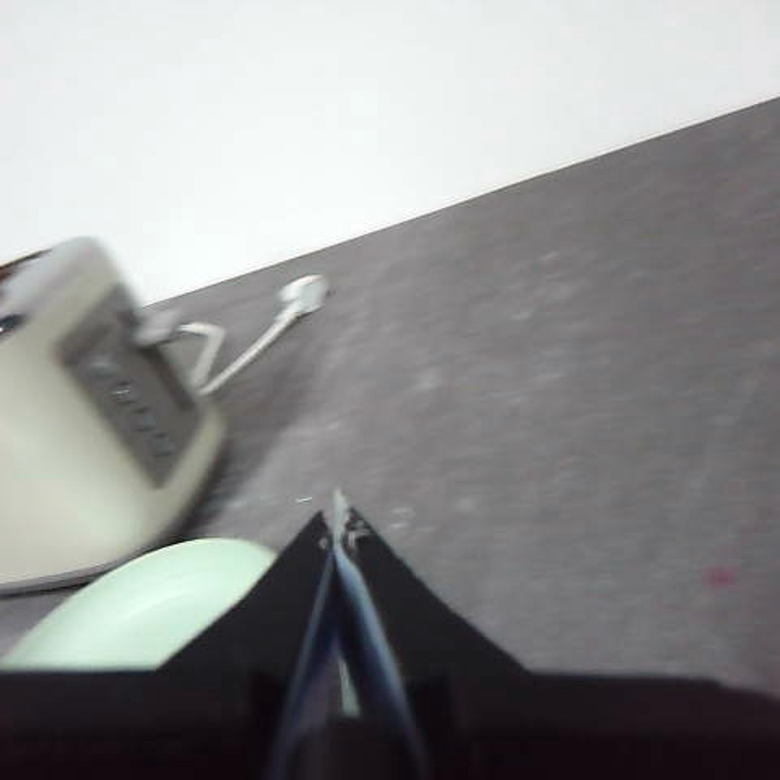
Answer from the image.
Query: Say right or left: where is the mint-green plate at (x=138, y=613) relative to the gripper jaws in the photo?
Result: left
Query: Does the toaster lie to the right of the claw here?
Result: nope
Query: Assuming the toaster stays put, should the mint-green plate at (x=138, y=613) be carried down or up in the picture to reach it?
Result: up
